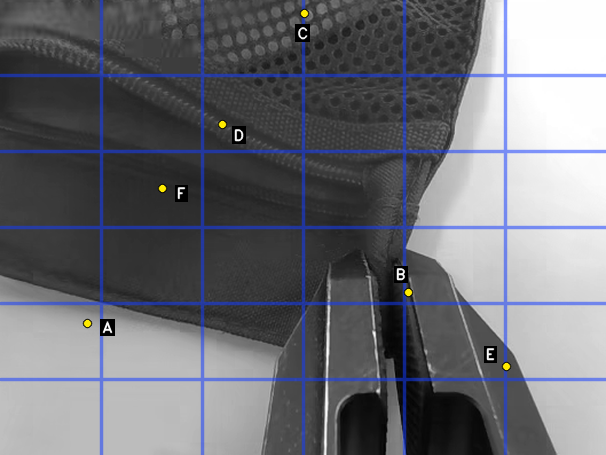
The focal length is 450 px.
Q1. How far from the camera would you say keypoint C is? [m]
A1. 0.113 m

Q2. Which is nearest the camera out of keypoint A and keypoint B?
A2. keypoint B

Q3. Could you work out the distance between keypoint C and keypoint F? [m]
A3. 0.056 m

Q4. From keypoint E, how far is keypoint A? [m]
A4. 0.095 m

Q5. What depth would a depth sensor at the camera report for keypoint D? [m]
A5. 0.102 m

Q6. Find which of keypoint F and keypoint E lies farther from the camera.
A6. keypoint F

